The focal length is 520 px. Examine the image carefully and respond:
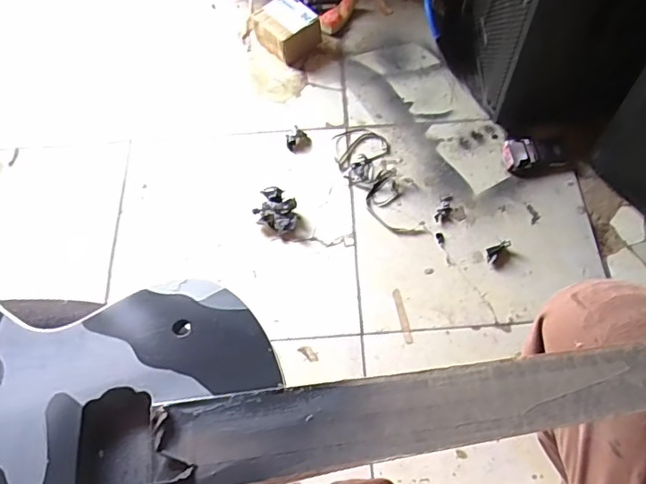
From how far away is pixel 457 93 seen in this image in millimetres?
985

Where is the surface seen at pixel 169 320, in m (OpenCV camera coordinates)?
(-0.103, 0.053, 0.361)

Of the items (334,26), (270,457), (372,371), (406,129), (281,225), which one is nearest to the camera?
(270,457)

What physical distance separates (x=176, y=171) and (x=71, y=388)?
2.147ft

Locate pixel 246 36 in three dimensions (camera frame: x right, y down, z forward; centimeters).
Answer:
(-15.4, -42.0, 109.1)

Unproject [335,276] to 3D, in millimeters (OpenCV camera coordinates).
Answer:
(22, 56, 848)

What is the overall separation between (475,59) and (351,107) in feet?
0.827

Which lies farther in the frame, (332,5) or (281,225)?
(332,5)

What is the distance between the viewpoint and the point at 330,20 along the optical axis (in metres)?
1.068

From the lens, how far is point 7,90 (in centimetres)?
107.4

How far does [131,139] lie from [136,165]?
0.061m

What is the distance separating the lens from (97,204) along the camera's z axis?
93.8 cm

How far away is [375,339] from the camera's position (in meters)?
0.794

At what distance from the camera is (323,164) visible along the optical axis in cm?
93.6

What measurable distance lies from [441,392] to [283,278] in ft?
1.752

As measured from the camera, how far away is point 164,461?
31.2cm

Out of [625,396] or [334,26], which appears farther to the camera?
[334,26]

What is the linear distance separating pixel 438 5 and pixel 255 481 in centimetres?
94.8

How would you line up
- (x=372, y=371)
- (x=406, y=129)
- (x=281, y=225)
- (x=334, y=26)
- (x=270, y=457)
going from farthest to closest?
(x=334, y=26) > (x=406, y=129) > (x=281, y=225) > (x=372, y=371) > (x=270, y=457)

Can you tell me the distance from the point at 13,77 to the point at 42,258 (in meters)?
0.433

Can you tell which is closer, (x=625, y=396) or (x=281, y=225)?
(x=625, y=396)

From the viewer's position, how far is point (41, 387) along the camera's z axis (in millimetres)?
343

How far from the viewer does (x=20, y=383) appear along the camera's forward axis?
13.62 inches
